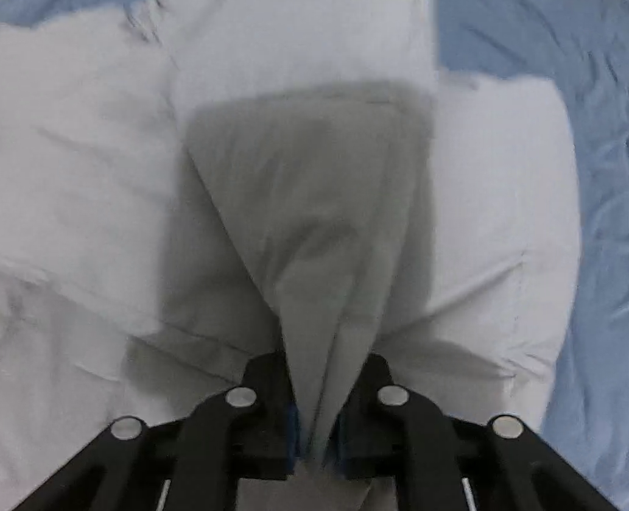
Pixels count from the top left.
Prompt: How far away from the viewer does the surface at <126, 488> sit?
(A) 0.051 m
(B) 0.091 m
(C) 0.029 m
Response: A

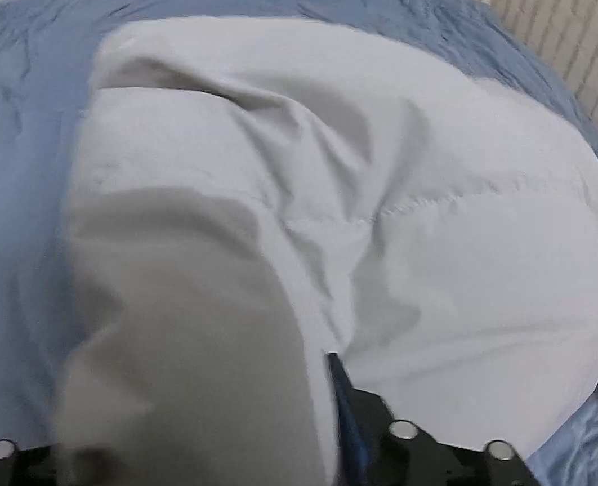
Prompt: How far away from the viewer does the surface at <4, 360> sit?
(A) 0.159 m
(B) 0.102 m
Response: A

